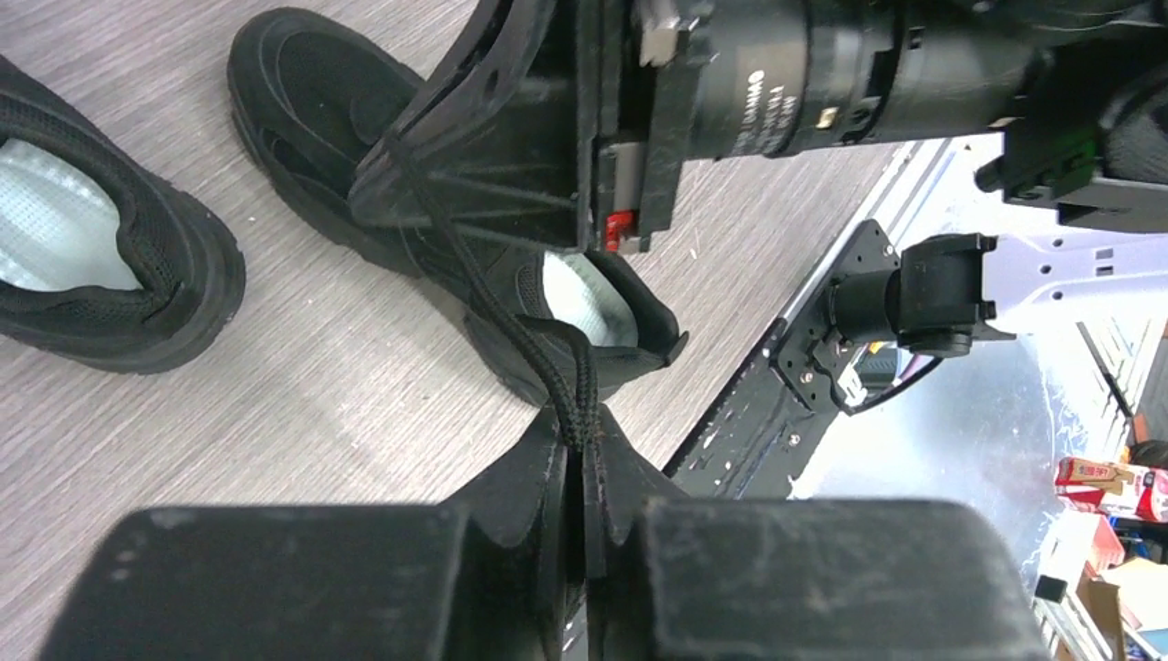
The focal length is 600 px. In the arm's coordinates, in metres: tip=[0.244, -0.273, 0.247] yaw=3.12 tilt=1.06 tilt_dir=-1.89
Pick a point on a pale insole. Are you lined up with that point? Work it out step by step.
Pale insole: pixel (58, 212)
Where the gripper would land if lowered straight down: (390, 400)
Error right in the picture ≈ -0.146 m
Error up in the picture ≈ 0.075 m
Picture right, in the arm's axes = (cos(yaw), sin(yaw)) = (cos(3.12), sin(3.12)) = (-1.000, 0.022)
Picture up, in the arm's axes = (-sin(yaw), cos(yaw)) = (-0.022, -1.000)
Move = error right × picture right + error up × picture up = -0.146 × (-1.000, 0.022) + 0.075 × (-0.022, -1.000) = (0.144, -0.078) m
New position = tip + move = (0.244, -0.273) + (0.144, -0.078) = (0.388, -0.351) m
Length of the move = √(0.144² + (-0.078)²) = 0.164 m
Lined up (within 0.02 m)? 0.164 ≥ 0.02, so no
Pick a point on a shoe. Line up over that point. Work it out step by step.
Shoe: pixel (152, 317)
Where the gripper would land if lowered straight down: (390, 400)
Error right in the picture ≈ -0.105 m
Error up in the picture ≈ 0.029 m
Picture right, in the arm's axes = (cos(yaw), sin(yaw)) = (cos(3.12), sin(3.12)) = (-1.000, 0.022)
Picture up, in the arm's axes = (-sin(yaw), cos(yaw)) = (-0.022, -1.000)
Move = error right × picture right + error up × picture up = -0.105 × (-1.000, 0.022) + 0.029 × (-0.022, -1.000) = (0.104, -0.031) m
New position = tip + move = (0.244, -0.273) + (0.104, -0.031) = (0.348, -0.304) m
Length of the move = √(0.104² + (-0.031)²) = 0.109 m
Lined up to begin with (within 0.02 m)? 0.109 ≥ 0.02, so no
